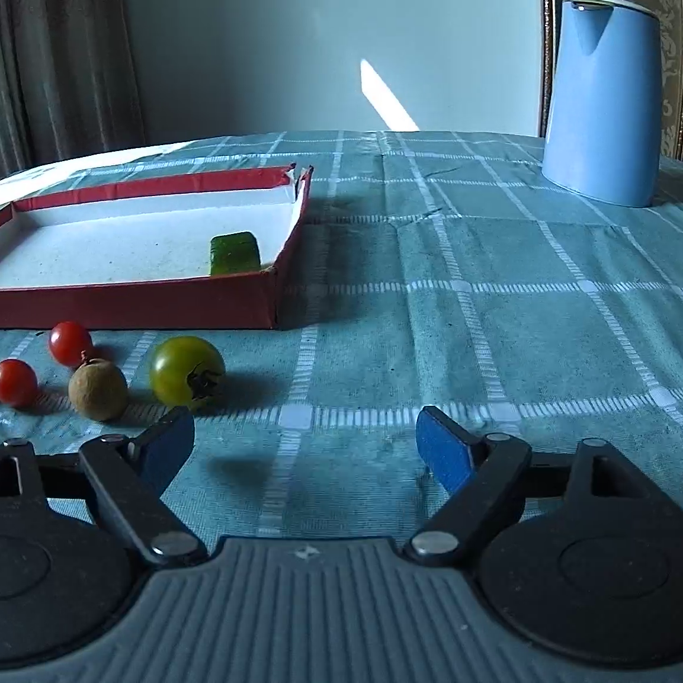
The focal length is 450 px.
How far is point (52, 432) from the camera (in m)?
0.18
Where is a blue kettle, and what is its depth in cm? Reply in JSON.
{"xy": [603, 100], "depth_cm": 34.6}
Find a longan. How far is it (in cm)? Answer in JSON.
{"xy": [97, 381], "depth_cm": 17.8}
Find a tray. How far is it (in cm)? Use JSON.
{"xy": [102, 304], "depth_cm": 23.1}
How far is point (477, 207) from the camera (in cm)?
36.7
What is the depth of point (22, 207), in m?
0.40
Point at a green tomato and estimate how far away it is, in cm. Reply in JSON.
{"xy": [186, 369], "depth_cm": 17.9}
